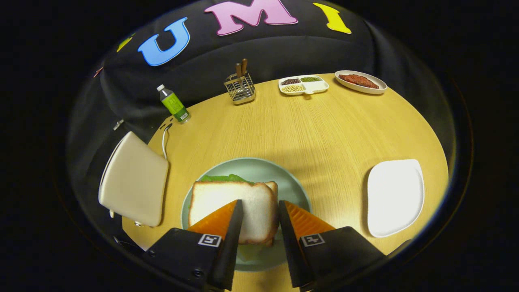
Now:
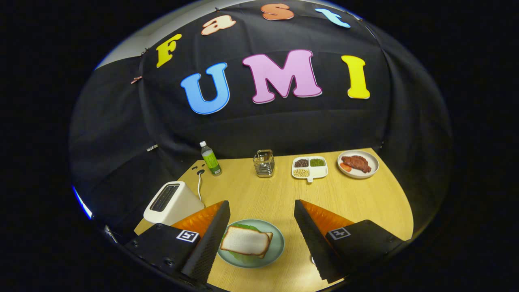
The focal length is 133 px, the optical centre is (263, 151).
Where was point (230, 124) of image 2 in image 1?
[193, 63]
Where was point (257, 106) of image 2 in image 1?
[223, 37]
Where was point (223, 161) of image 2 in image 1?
[193, 106]
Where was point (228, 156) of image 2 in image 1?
[198, 99]
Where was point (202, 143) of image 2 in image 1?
[159, 87]
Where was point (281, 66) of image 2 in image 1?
[248, 5]
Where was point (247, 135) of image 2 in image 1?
[215, 69]
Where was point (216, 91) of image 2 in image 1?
[175, 39]
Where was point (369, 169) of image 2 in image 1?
[376, 87]
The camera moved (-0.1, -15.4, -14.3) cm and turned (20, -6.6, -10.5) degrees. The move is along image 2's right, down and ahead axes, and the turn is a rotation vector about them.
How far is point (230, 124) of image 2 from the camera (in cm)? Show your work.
Match in image 1: (193, 63)
Lens distortion: too large to triangulate
Depth ≈ 71.0 cm
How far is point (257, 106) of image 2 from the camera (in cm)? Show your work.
Match in image 1: (223, 37)
Lens distortion: too large to triangulate
Depth ≈ 63.2 cm
